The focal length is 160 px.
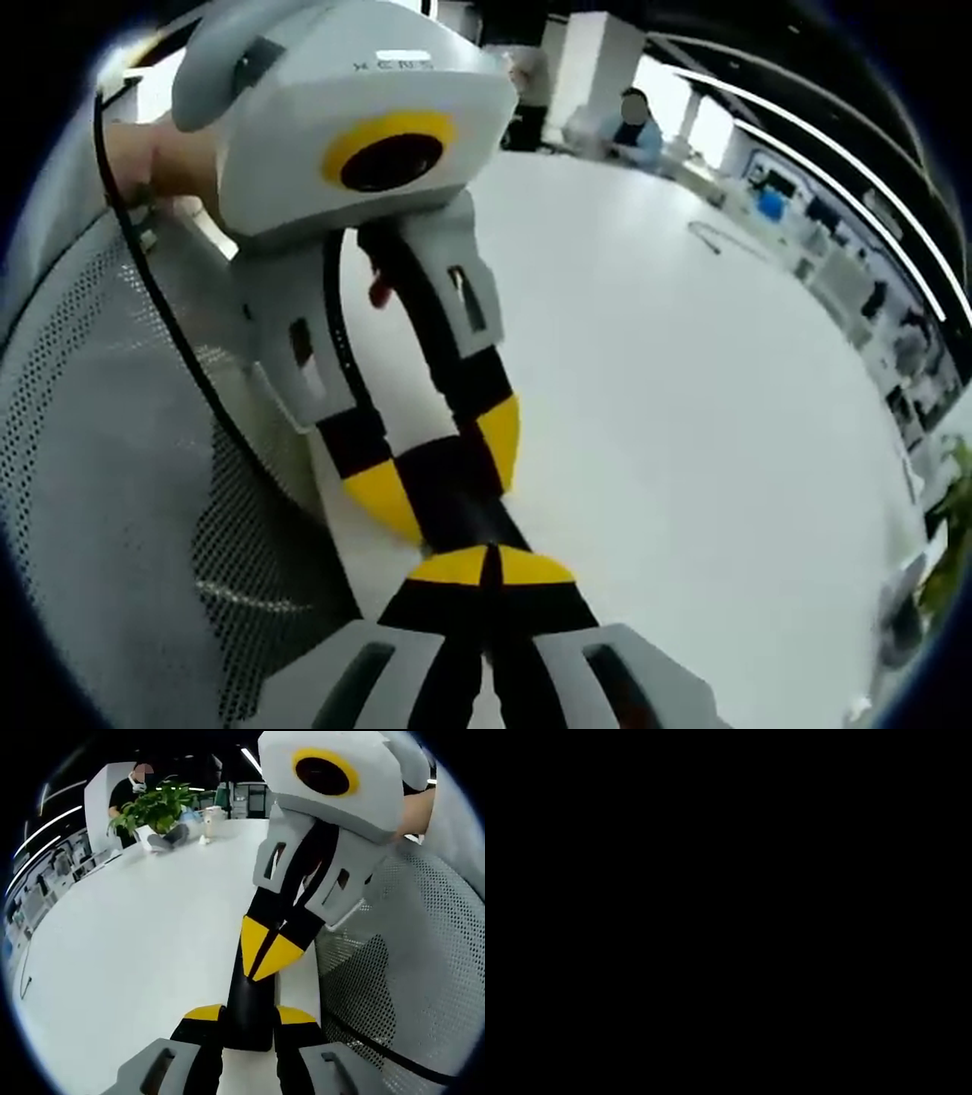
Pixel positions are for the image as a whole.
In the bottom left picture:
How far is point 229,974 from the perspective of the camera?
0.153 meters

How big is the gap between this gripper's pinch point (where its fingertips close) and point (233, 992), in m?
0.013

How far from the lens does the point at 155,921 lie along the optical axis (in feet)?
0.686

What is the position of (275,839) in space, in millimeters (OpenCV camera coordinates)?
(16, -58, 94)

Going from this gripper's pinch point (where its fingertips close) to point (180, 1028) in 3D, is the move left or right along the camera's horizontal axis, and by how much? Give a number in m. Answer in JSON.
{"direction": "left", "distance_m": 0.035}

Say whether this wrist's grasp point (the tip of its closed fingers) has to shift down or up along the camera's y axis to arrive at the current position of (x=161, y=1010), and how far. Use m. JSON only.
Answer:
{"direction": "down", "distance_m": 0.027}

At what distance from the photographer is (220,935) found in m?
0.191

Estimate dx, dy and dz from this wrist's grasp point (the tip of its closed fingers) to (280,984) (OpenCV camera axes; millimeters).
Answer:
(31, 3, 21)

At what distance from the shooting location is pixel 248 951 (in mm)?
117

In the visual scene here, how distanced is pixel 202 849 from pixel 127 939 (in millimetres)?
386

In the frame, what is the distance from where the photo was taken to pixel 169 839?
0.507 meters

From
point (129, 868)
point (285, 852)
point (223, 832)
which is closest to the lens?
point (285, 852)

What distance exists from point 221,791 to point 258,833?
4.073 ft

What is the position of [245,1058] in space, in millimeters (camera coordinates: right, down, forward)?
(-5, 102, 94)

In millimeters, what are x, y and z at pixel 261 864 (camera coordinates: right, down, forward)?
(7, -43, 102)

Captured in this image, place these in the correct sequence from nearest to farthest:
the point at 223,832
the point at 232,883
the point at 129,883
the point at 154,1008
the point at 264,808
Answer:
the point at 154,1008 < the point at 232,883 < the point at 129,883 < the point at 223,832 < the point at 264,808

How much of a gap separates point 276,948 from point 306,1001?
0.068 metres

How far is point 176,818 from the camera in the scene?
492 millimetres

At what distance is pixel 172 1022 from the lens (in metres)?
0.113

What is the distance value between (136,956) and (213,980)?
0.111m

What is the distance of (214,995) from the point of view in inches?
5.33

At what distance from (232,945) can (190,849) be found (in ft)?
1.479

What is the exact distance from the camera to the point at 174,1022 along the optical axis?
0.370 feet

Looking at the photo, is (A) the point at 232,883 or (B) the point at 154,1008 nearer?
(B) the point at 154,1008

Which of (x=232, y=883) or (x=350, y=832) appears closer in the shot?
(x=350, y=832)

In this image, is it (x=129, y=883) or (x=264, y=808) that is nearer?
(x=129, y=883)
